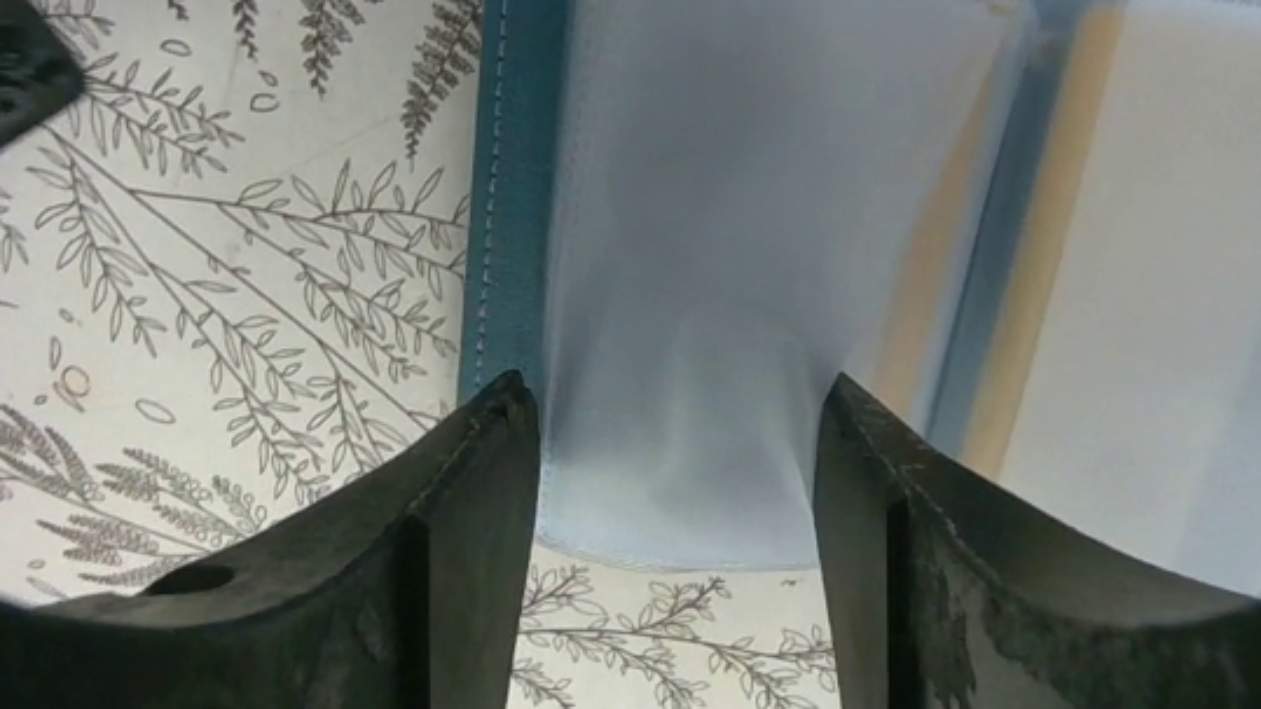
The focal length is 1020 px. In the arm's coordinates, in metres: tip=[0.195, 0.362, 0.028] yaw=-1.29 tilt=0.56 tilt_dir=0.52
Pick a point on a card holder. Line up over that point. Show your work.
Card holder: at (1140, 200)
Going straight down, the gripper lands at: (679, 377)
Offset right in the picture ≈ 0.064 m
Offset up in the picture ≈ 0.028 m
Picture right, in the arm's axes = (cos(yaw), sin(yaw)) = (cos(-1.29), sin(-1.29)) = (0.277, -0.961)
Picture up, in the arm's axes = (-sin(yaw), cos(yaw)) = (0.961, 0.277)
Move = offset right × picture right + offset up × picture up = 0.064 × (0.277, -0.961) + 0.028 × (0.961, 0.277) = (0.045, -0.054) m
Target = tip + move = (0.195, 0.362) + (0.045, -0.054) = (0.240, 0.308) m
Length of the move = √(0.045² + (-0.054)²) = 0.070 m
Lined up to begin with (within 0.02 m)? 0.070 ≥ 0.02, so no
